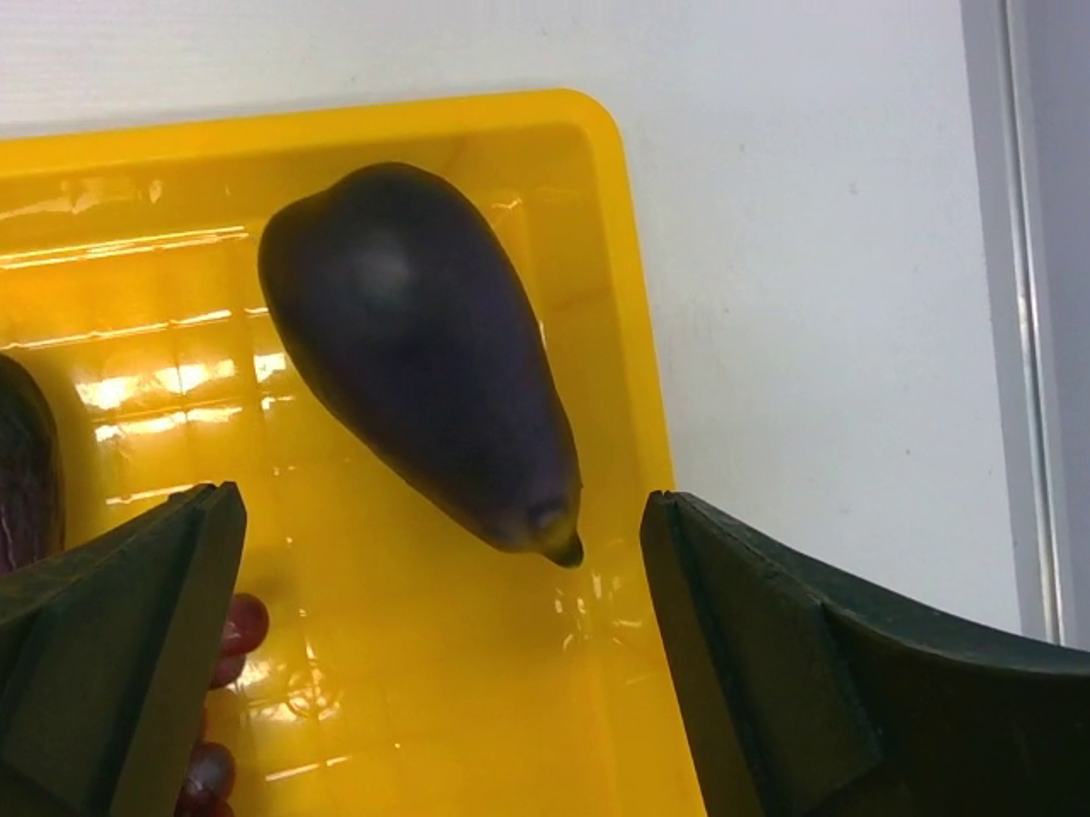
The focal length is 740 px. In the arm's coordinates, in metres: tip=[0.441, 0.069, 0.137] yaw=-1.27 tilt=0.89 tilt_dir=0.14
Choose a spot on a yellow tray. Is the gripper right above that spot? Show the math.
Yellow tray: pixel (452, 690)
Going straight down, the gripper lands at: (388, 465)
Offset right in the image ≈ 0.029 m
Offset up in the image ≈ -0.089 m
Image right, in the arm's axes = (cos(yaw), sin(yaw)) = (cos(-1.27), sin(-1.27)) = (0.296, -0.955)
Image up, in the arm's axes = (-sin(yaw), cos(yaw)) = (0.955, 0.296)
Move = offset right · image right + offset up · image up = 0.029 · (0.296, -0.955) + (-0.089) · (0.955, 0.296) = (-0.076, -0.054) m
Goal = tip + move = (0.441, 0.069) + (-0.076, -0.054) = (0.365, 0.015) m
Length of the move = √((-0.076)² + (-0.054)²) = 0.093 m
Lined up (within 0.02 m)? 0.093 ≥ 0.02, so no
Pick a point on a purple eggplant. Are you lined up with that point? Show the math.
Purple eggplant: pixel (402, 314)
Going straight down, the gripper lands at: (388, 465)
Offset right in the image ≈ 0.000 m
Offset up in the image ≈ 0.044 m
Image right, in the arm's axes = (cos(yaw), sin(yaw)) = (cos(-1.27), sin(-1.27)) = (0.296, -0.955)
Image up, in the arm's axes = (-sin(yaw), cos(yaw)) = (0.955, 0.296)
Move = offset right · image right + offset up · image up = 0.000 · (0.296, -0.955) + 0.044 · (0.955, 0.296) = (0.042, 0.013) m
Goal = tip + move = (0.441, 0.069) + (0.042, 0.013) = (0.483, 0.082) m
Length of the move = √(0.042² + 0.013²) = 0.044 m
Lined up (within 0.02 m)? 0.044 ≥ 0.02, so no
